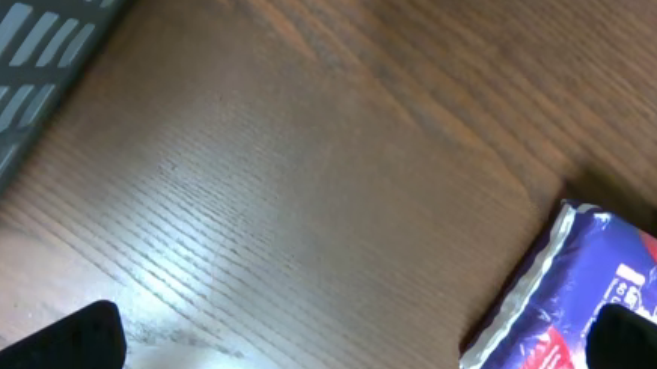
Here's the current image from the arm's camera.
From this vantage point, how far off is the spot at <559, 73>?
30.0 cm

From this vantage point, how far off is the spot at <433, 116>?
30.3 cm

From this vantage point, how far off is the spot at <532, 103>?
30.3 cm

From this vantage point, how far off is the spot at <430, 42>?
29.6 cm

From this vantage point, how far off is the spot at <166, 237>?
31.0 cm

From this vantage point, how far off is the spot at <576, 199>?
31.2 cm

